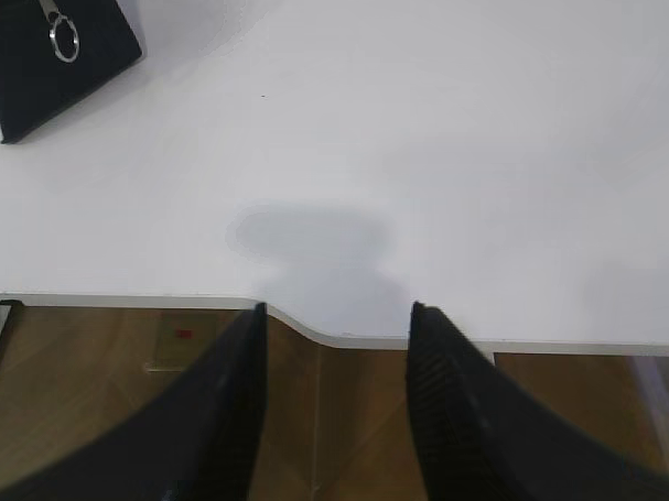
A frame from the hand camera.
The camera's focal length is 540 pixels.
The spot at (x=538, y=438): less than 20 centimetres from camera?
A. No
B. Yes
B
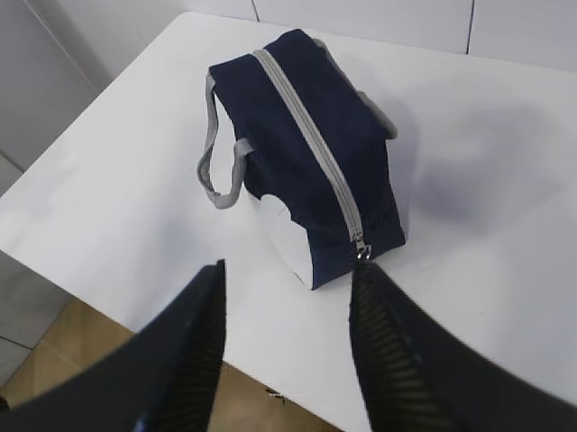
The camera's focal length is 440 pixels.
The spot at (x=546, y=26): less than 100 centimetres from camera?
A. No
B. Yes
B
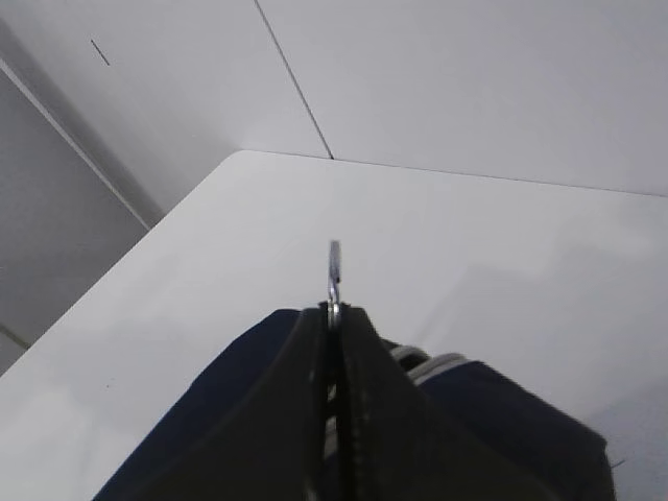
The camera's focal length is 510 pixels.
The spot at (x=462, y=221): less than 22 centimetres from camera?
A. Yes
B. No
B
